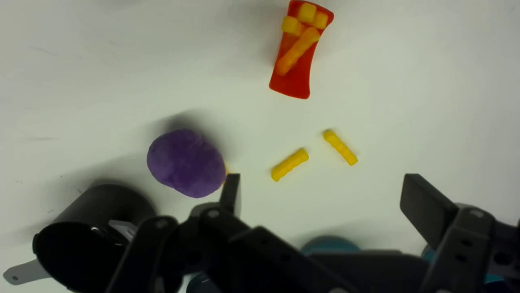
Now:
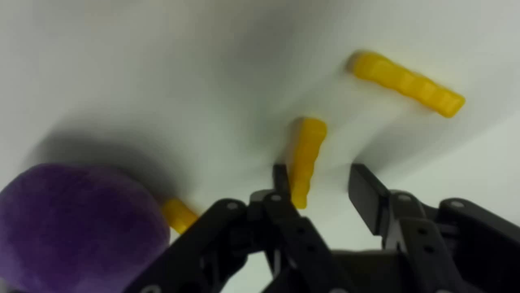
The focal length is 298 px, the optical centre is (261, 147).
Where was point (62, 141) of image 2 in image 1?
[183, 119]
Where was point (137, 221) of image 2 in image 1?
[220, 167]
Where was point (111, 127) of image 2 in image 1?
[210, 122]
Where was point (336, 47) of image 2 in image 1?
[318, 125]
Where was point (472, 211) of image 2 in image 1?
on the gripper
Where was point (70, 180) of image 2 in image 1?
[199, 141]
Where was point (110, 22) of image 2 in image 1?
[236, 83]
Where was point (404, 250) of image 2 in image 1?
on the gripper
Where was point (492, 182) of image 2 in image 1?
[358, 200]
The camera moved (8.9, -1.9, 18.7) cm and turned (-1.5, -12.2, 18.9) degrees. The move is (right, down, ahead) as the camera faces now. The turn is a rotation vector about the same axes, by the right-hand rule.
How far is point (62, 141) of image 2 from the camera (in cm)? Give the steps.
Match in image 1: (183, 119)
Lens distortion: small
With the camera's turn undone = (183, 119) rotated by (1.5, 12.2, -18.9) degrees = (241, 128)
Disparity in x = 241 - 62 = 179 px
Pixels from centre = 241 - 261 = -20 px
Depth = (focal length * move right - pixels from centre * move ahead) / disparity = (298 * 8.9 - (-20) * 18.7) / 179 = (2652.2 - (-374)) / 179 = 3026.2 / 179 = 16.9 cm
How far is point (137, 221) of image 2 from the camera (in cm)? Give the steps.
Match in image 1: (220, 167)
Lens distortion: small
With the camera's turn undone = (220, 167) rotated by (1.5, 12.2, -18.9) degrees = (290, 161)
Disparity in x = 290 - 137 = 153 px
Pixels from centre = 290 - 261 = 29 px
Depth = (focal length * move right - pixels from centre * move ahead) / disparity = (298 * 8.9 - 29 * 18.7) / 153 = (2652.2 - 542.3) / 153 = 2109.9 / 153 = 13.8 cm
